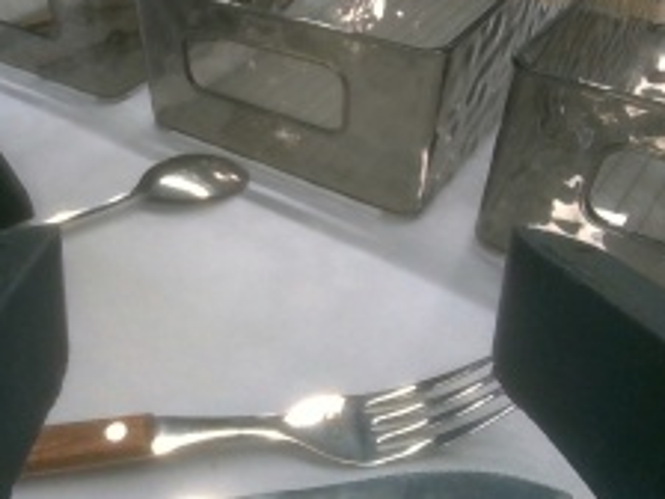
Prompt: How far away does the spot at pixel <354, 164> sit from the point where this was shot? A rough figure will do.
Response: 11 inches.

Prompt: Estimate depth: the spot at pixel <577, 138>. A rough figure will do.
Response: 9 inches.

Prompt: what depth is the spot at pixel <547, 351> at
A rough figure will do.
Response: 4 inches.

